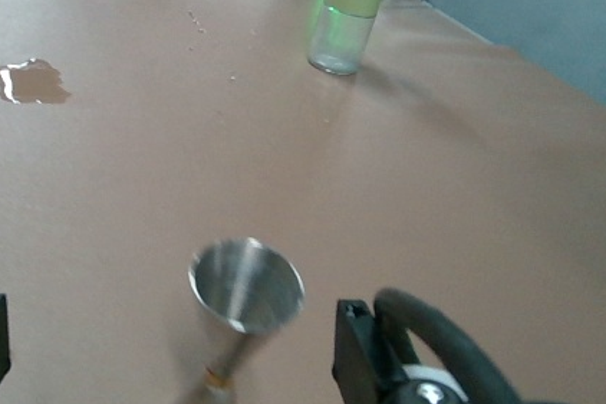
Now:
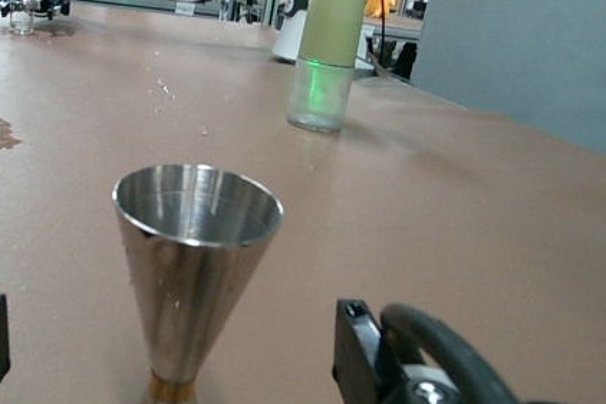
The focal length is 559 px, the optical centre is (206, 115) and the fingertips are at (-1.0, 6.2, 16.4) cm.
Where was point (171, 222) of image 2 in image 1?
[224, 305]
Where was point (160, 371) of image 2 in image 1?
[213, 368]
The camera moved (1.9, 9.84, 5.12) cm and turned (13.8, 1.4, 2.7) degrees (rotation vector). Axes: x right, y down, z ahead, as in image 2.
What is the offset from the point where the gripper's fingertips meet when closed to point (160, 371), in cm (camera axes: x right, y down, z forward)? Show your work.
Match in image 1: (213, 368)
Lens distortion: small
Without the rotation = (213, 368) rotated by (-13.8, -1.4, -2.7) degrees = (217, 554)
Parallax in y = 554 - 371 = 183 px
Pixels from centre = 554 - 115 = 439 px
Depth = (focal length · move down - pixels from centre · move ahead) / parallax = (559 · 9.84 - 439 · 5.12) / 183 = (5500.56 - 2247.68) / 183 = 3252.88 / 183 = 17.8 cm
Right of the camera = (x - centre x) · depth / focal length = (160 - 206) · 17.8 / 559 = -1.5 cm
Down from the camera = (y - centre y) · depth / focal length = (371 - 115) · 17.8 / 559 = 8.2 cm
Offset = (right, down, depth) - fingertips = (-1.5, 8.2, 17.8) - (-1.0, 6.2, 16.4) = (-0.5, 2.0, 1.4) cm
Between the fingers? no
